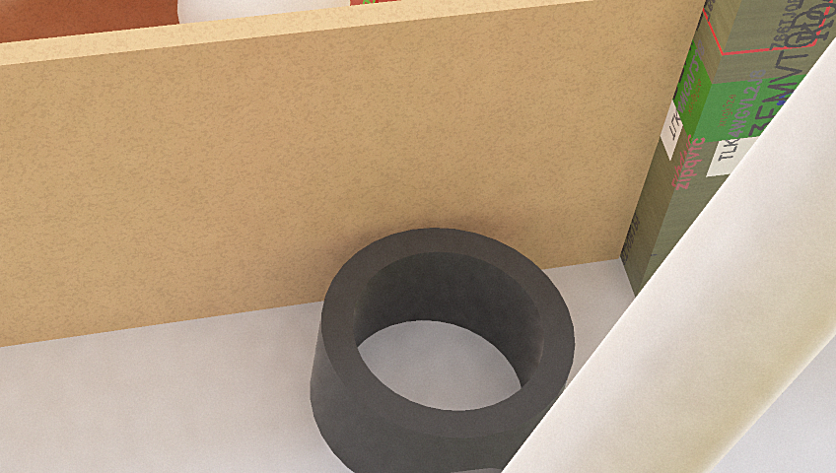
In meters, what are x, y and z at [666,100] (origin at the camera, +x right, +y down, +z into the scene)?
(0.099, -0.054, 0.875)

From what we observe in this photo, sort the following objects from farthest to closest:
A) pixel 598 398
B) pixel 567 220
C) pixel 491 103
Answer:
pixel 567 220
pixel 491 103
pixel 598 398

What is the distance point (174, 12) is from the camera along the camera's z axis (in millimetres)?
1009

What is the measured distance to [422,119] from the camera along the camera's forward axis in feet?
2.767

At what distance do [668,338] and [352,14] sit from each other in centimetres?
29.9

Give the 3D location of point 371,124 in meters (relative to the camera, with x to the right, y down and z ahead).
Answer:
(-0.018, -0.043, 0.838)

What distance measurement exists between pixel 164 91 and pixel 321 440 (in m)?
0.171

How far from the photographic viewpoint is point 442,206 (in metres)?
0.893

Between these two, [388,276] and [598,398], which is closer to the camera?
[598,398]

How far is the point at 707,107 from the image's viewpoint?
33.38 inches

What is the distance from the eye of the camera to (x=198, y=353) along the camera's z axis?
900 mm

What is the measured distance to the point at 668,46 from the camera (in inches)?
33.38

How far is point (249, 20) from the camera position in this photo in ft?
2.575

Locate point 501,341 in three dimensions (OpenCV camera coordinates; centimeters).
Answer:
(3.5, 4.4, 91.5)

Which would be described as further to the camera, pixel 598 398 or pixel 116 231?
pixel 116 231

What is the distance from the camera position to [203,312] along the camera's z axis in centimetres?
90.8

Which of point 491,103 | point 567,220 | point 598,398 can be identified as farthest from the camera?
point 567,220

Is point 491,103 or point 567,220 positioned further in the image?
point 567,220

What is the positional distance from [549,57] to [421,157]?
67 millimetres

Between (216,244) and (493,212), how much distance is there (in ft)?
0.382

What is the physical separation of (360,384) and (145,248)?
10.1cm

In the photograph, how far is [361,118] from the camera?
0.833 m

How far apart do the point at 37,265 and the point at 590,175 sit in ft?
0.742
